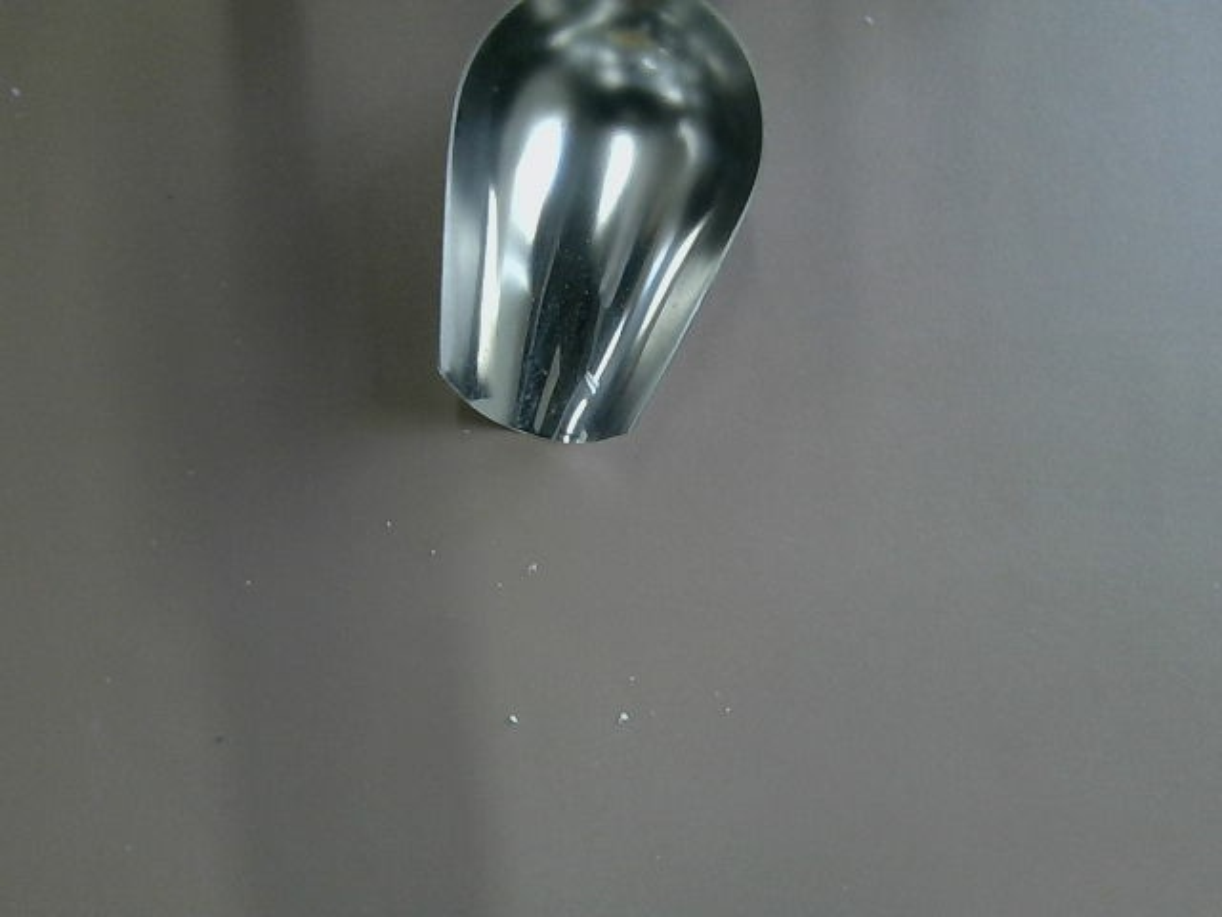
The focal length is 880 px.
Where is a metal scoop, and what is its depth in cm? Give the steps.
Position in the image: (608, 134)
Endpoints: (448, 209), (735, 228)
Size in pixels = √((735 − 448)² + (228 − 209)²) = 288 px
Actual size ≈ 9.2 cm
Distance = focal length × actual size / size in pixels = 880 × 9.2 / 288 = 28.1 cm
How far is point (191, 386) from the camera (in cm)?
31.3
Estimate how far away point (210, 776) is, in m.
0.318
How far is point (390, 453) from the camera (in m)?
0.315
